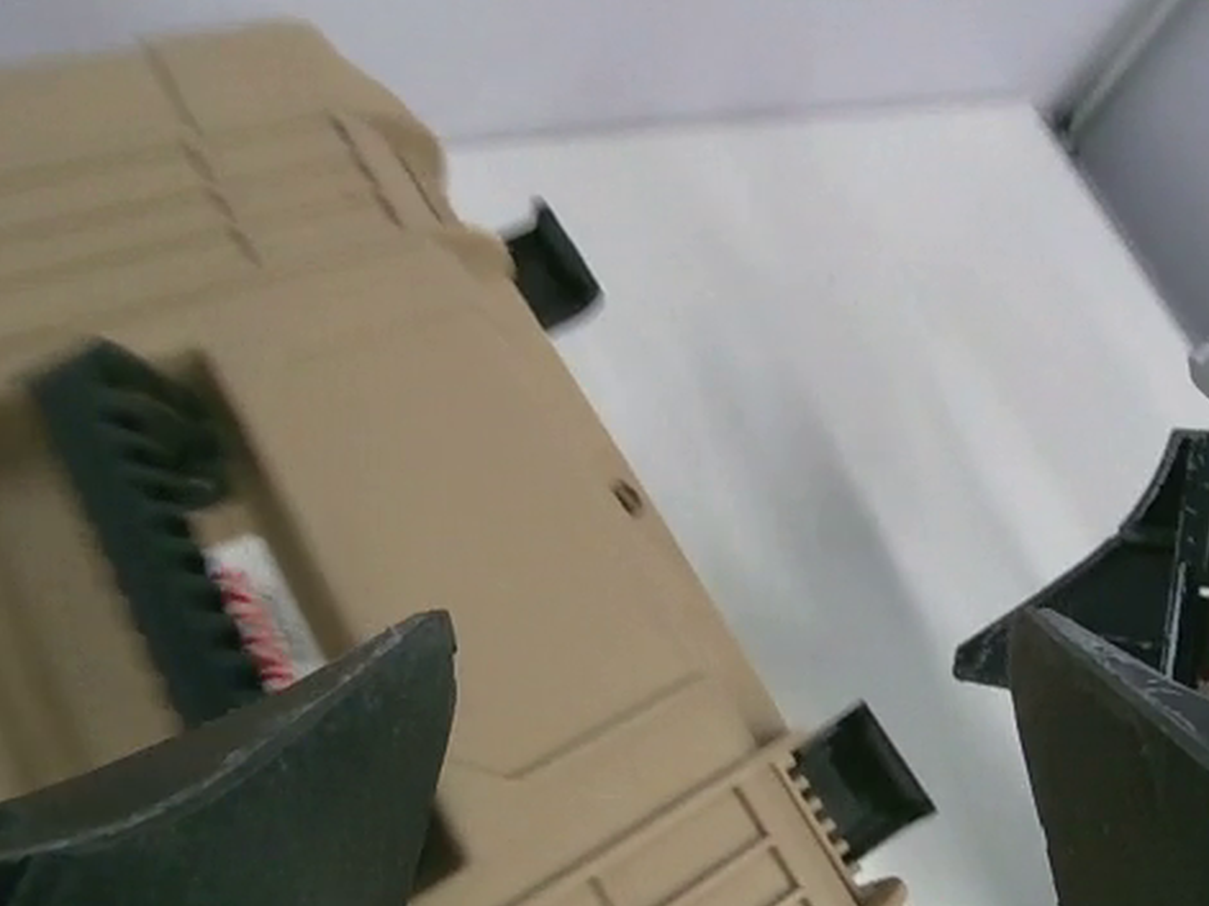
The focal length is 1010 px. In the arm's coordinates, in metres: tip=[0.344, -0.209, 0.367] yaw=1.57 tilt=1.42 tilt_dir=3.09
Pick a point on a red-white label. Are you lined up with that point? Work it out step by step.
Red-white label: pixel (257, 599)
Where the gripper would land, going straight down: (572, 838)
Offset right in the image: about -0.090 m
Offset up in the image: about 0.061 m
Image right, in the arm's axes = (cos(yaw), sin(yaw)) = (cos(1.57), sin(1.57)) = (0.001, 1.000)
Image up, in the arm's axes = (-sin(yaw), cos(yaw)) = (-1.000, 0.001)
Move = offset right * image right + offset up * image up = -0.090 * (0.001, 1.000) + 0.061 * (-1.000, 0.001) = (-0.061, -0.090) m
New position = tip + move = (0.344, -0.209) + (-0.061, -0.090) = (0.283, -0.299) m
Distance to move = sqrt((-0.061)^2 + (-0.090)^2) = 0.109 m
Lined up (within 0.02 m)? 0.109 >= 0.02, so no
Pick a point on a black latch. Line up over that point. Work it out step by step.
Black latch: pixel (863, 781)
Where the gripper would land, going straight down: (572, 838)
Offset right in the image: about 0.118 m
Offset up in the image: about 0.043 m
Image right, in the arm's axes = (cos(yaw), sin(yaw)) = (cos(1.57), sin(1.57)) = (0.001, 1.000)
Image up, in the arm's axes = (-sin(yaw), cos(yaw)) = (-1.000, 0.001)
Move = offset right * image right + offset up * image up = 0.118 * (0.001, 1.000) + 0.043 * (-1.000, 0.001) = (-0.043, 0.118) m
New position = tip + move = (0.344, -0.209) + (-0.043, 0.118) = (0.301, -0.091) m
Distance to move = sqrt((-0.043)^2 + 0.118^2) = 0.126 m
Lined up already (within 0.02 m)? 0.126 >= 0.02, so no
